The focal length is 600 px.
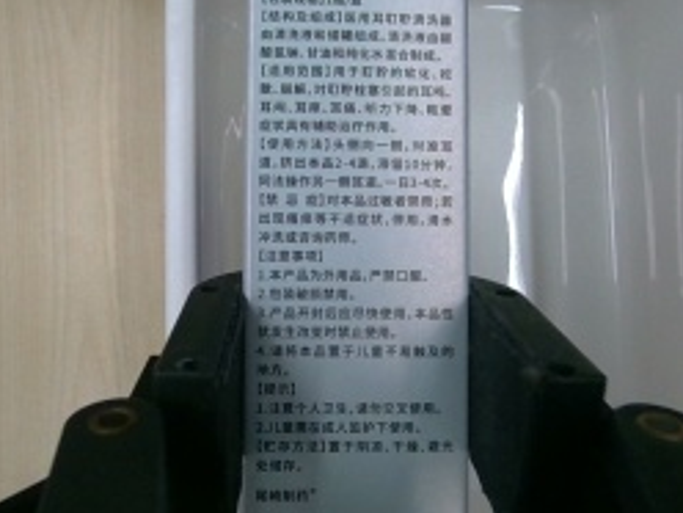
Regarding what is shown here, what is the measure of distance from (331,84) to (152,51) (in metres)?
0.213

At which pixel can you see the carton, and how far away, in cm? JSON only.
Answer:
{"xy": [351, 153], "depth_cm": 9.5}

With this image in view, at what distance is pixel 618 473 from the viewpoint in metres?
0.066

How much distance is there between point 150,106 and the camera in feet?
0.902

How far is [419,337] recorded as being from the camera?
0.093 meters

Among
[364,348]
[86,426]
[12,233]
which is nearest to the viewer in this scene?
[86,426]

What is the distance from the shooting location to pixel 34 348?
263mm

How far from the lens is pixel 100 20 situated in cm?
27.7

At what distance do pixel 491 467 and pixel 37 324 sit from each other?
0.241m

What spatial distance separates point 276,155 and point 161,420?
0.045 metres

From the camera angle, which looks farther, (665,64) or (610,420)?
(665,64)

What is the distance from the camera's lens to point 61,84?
274 mm

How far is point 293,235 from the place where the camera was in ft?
0.305

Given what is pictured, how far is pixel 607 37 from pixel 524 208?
0.283 ft

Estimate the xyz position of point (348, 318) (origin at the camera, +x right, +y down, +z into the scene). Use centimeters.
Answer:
(0.1, 1.0, 9.3)

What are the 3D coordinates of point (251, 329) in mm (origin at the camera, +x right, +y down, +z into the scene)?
(-14, 11, 91)

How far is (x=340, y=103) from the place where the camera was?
96mm
